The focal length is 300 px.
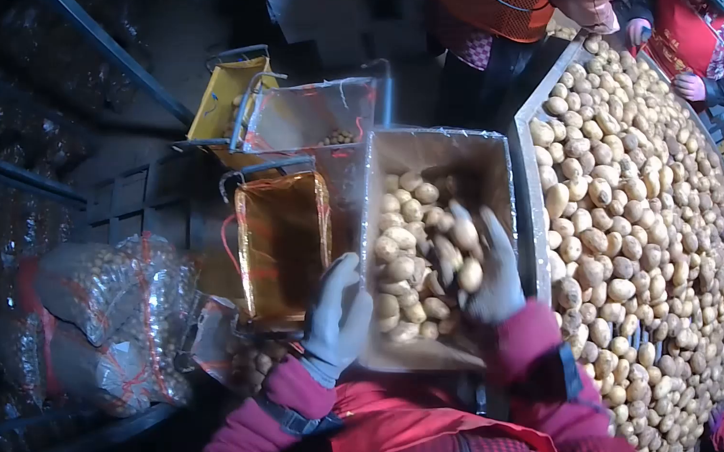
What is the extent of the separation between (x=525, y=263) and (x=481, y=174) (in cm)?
22.4

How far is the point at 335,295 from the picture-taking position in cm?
34.7

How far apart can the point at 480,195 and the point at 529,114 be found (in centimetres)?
21.7

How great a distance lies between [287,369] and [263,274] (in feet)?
1.20

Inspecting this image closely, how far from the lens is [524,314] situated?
282 millimetres

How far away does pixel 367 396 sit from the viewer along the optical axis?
454 mm

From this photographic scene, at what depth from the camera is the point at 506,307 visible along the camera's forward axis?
30.1cm

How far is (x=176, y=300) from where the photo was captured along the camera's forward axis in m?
0.92

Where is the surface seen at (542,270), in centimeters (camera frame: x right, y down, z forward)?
(27.0, 6.4, 38.2)

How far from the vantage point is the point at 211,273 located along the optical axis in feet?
4.05

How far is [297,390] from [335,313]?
0.10 meters

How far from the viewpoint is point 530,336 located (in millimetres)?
260

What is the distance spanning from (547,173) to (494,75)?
15.51 inches

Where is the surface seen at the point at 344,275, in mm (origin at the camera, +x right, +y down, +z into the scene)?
(-21, 59, 355)

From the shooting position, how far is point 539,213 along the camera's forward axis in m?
0.40

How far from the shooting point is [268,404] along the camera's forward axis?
30.4 cm

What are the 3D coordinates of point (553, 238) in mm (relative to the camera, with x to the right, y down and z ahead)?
(303, 16, 400)

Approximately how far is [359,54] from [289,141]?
0.72 m
